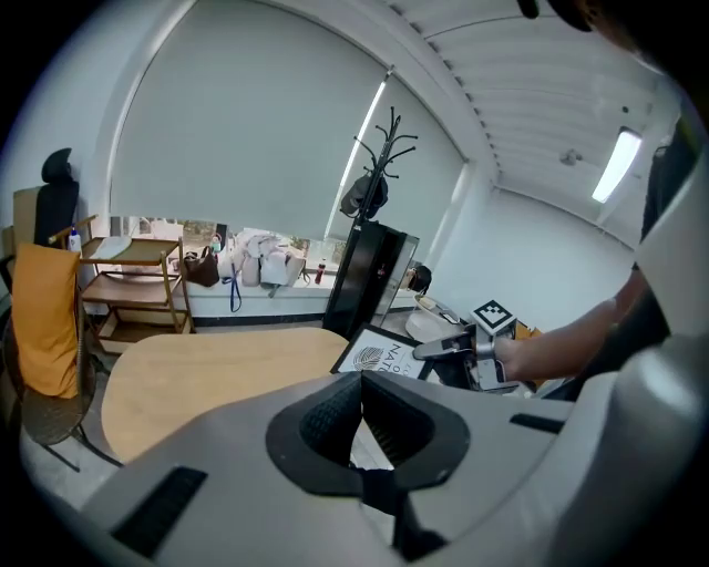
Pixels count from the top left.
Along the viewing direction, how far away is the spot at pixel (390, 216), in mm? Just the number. 1692
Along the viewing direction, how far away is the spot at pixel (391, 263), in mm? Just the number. 1044
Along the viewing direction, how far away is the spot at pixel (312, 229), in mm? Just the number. 1349
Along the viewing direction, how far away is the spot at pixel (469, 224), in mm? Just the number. 2358
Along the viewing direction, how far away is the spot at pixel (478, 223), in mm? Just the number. 2549
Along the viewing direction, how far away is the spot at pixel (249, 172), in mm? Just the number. 882
